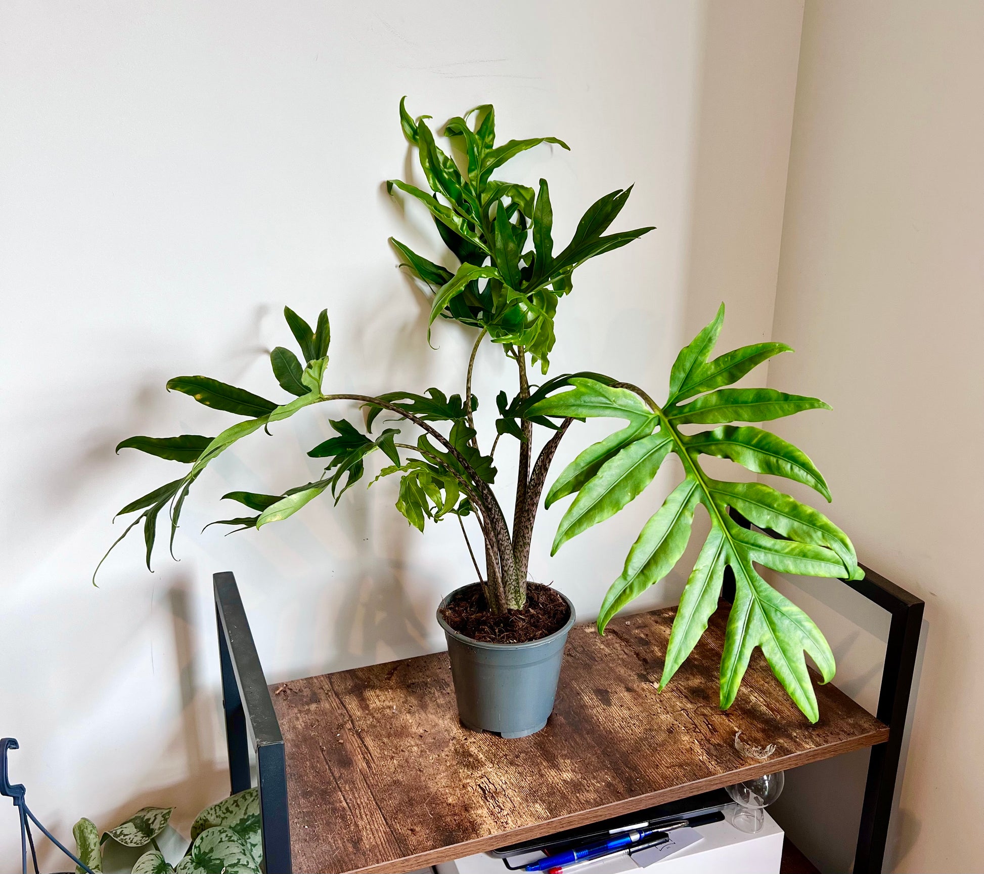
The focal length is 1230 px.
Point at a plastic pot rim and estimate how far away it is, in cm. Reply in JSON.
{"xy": [504, 646], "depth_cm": 117.8}
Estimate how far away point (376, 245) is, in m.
1.290
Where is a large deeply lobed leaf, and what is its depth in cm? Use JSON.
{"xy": [717, 497], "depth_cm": 105.0}
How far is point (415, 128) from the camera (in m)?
1.259
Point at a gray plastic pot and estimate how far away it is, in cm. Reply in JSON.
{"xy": [506, 678], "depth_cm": 119.7}
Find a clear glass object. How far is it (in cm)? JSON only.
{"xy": [755, 800], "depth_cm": 128.4}
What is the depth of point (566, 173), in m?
1.343
